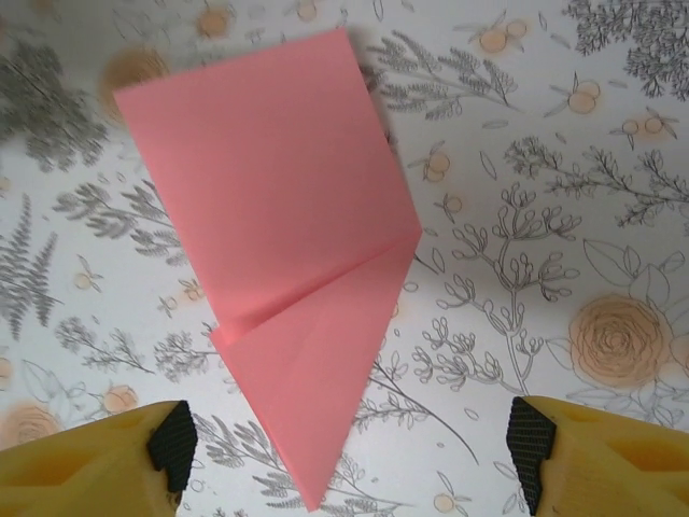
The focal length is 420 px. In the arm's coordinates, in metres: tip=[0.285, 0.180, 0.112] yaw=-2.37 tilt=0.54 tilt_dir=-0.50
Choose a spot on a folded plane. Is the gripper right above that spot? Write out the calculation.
Folded plane: at (269, 237)
Where the gripper would land: (388, 351)
Error right in the picture ≈ -0.047 m
Error up in the picture ≈ 0.052 m
Picture right, in the arm's axes = (cos(yaw), sin(yaw)) = (cos(-2.37), sin(-2.37)) = (-0.717, -0.697)
Picture up, in the arm's axes = (-sin(yaw), cos(yaw)) = (0.697, -0.717)
Move = error right × picture right + error up × picture up = -0.047 × (-0.717, -0.697) + 0.052 × (0.697, -0.717) = (0.070, -0.005) m
Goal = tip + move = (0.285, 0.180) + (0.070, -0.005) = (0.355, 0.175) m
Length of the move = √(0.070² + (-0.005)²) = 0.070 m
Lined up (within 0.02 m)? 0.070 ≥ 0.02, so no
